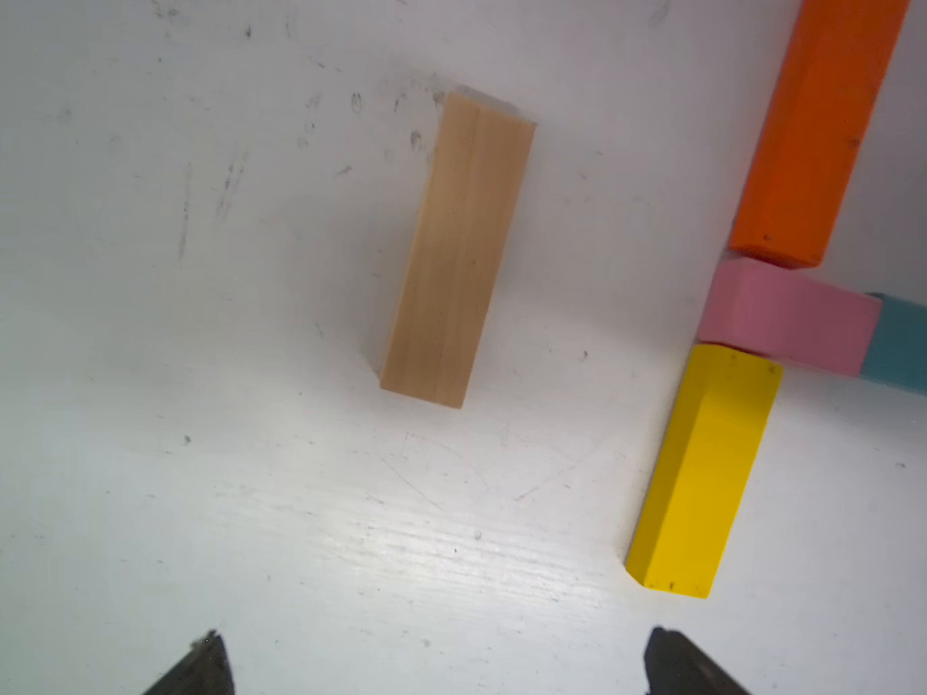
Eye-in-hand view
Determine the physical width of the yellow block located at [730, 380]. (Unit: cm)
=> The yellow block located at [730, 380]: about 3.2cm.
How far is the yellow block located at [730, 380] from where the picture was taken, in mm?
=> Around 160mm.
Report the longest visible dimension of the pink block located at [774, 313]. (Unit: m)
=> Around 0.062m, longest side.
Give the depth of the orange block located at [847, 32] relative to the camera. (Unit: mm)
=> Approximately 146mm.
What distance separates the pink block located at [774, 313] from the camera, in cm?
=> Estimated at 15.9cm.
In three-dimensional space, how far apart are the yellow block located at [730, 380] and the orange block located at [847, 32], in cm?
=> It comes to 11.0cm.
